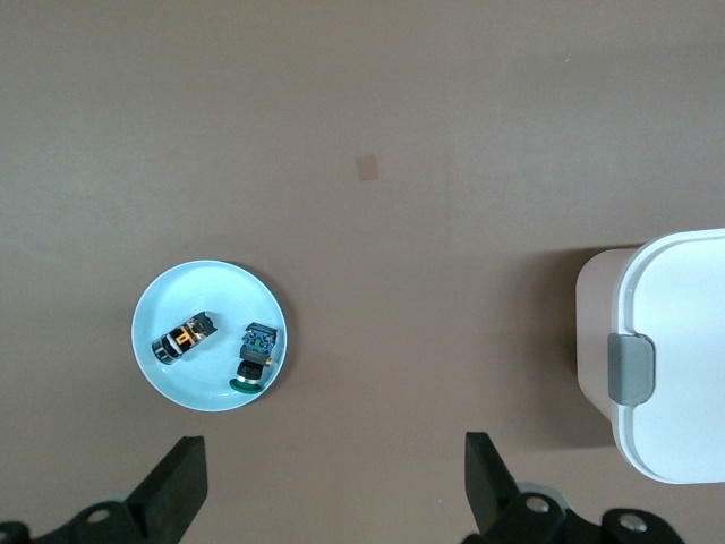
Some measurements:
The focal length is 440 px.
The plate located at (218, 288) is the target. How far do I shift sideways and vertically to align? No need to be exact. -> 17 cm to the left, 2 cm up.
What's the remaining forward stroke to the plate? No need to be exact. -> 37 cm.
